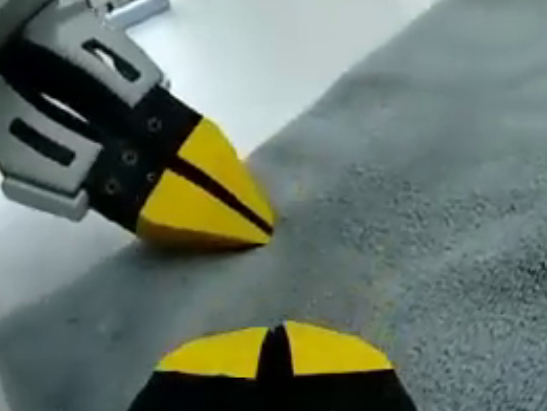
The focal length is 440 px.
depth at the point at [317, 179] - 0.181 meters
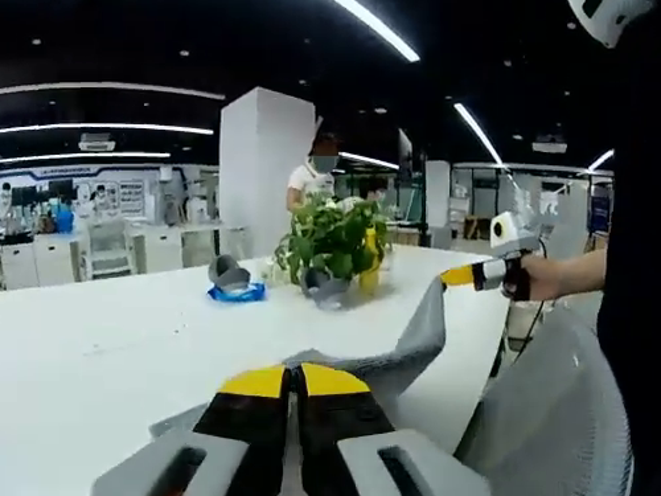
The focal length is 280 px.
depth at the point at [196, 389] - 0.376 meters
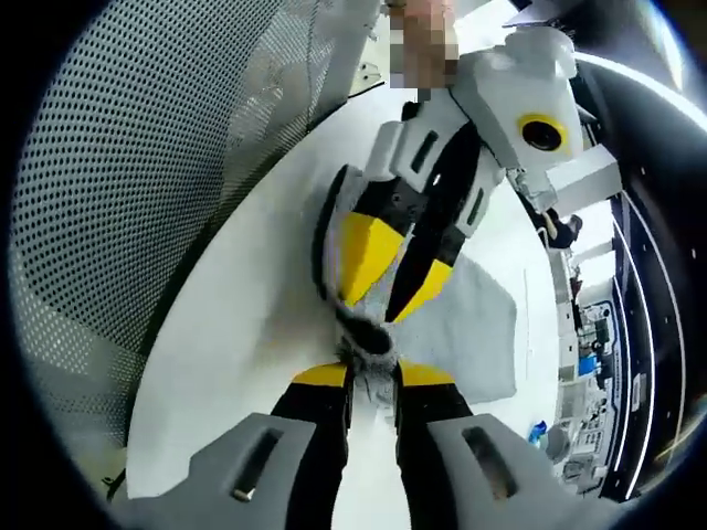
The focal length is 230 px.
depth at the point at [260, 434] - 0.045 meters
